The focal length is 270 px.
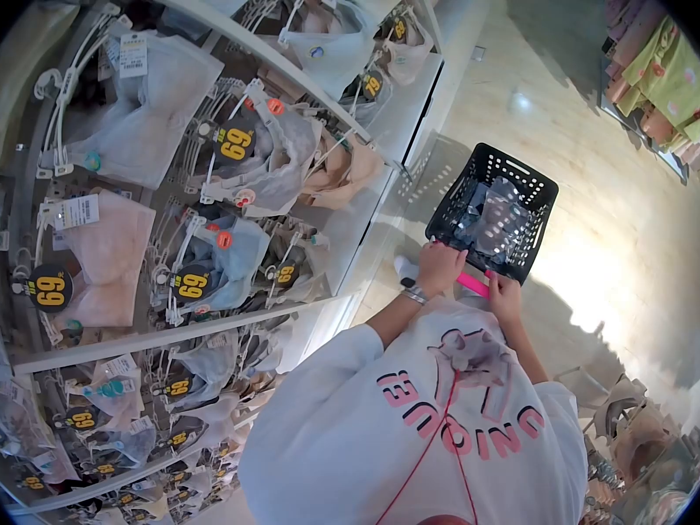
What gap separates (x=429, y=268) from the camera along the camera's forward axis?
513 mm

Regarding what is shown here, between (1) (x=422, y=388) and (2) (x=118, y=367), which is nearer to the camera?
(1) (x=422, y=388)

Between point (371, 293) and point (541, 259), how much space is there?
3.310ft

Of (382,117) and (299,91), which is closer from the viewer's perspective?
(299,91)

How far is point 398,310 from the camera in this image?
19.66 inches

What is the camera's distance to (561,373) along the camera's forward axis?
102.4 cm

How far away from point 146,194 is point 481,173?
1.255m

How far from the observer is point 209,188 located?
459mm

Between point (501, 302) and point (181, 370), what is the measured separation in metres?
0.899

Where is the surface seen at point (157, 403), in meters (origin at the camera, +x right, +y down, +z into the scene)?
(-0.680, 0.493, 0.670)

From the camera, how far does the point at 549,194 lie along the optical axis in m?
0.809

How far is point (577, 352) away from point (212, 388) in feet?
5.602

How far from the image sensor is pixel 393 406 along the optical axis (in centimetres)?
24.5

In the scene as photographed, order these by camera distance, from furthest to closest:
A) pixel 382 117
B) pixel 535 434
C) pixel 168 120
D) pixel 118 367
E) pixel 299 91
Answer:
pixel 382 117 > pixel 299 91 > pixel 118 367 > pixel 168 120 > pixel 535 434

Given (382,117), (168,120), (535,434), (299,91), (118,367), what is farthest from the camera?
(382,117)

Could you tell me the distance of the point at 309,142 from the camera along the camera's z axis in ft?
1.764

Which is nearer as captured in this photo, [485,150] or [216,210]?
[216,210]

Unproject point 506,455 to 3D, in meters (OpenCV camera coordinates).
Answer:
(0.158, 0.189, 0.182)

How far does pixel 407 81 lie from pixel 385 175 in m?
0.401

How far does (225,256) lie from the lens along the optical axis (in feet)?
1.897

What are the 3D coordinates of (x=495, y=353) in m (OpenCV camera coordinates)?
(0.202, 0.123, 0.318)

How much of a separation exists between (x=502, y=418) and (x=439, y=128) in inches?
56.65

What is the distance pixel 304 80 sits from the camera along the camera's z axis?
0.494m
